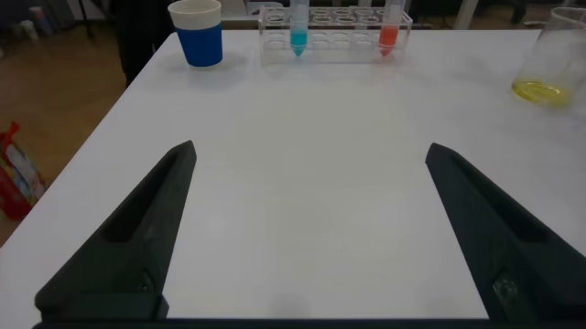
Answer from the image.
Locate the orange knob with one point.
Not found
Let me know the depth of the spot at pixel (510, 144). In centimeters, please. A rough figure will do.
35
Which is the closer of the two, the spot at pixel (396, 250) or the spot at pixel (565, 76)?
spot at pixel (396, 250)
